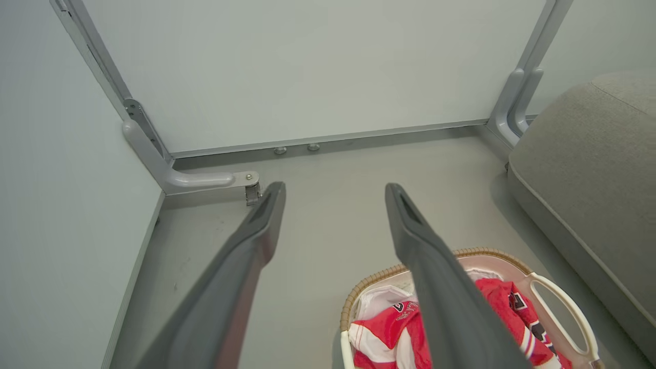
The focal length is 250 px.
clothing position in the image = (389, 333)
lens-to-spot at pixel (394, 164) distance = 0.718 meters
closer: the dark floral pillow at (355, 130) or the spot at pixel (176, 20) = not found
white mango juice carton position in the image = not found
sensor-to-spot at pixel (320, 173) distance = 0.693 meters
